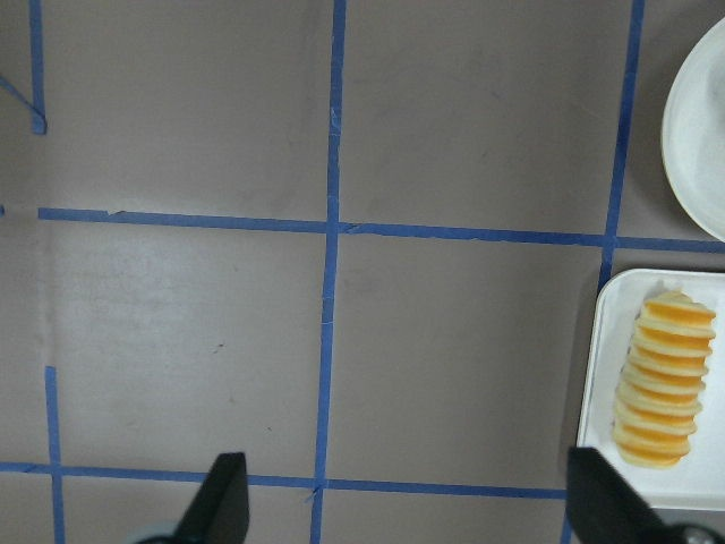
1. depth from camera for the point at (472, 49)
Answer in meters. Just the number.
0.422
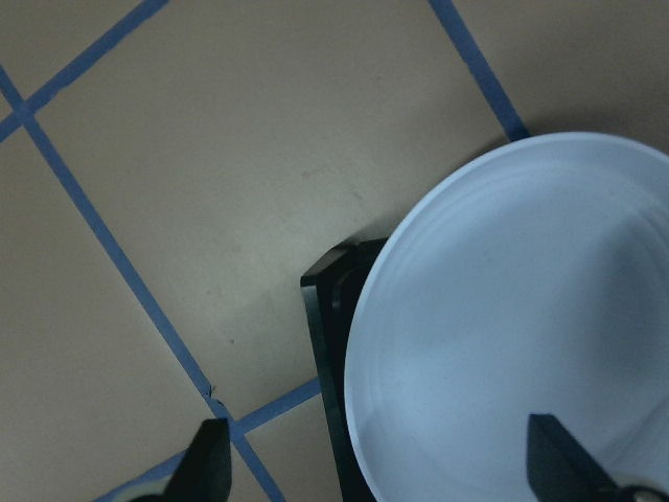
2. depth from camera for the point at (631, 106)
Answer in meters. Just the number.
0.248
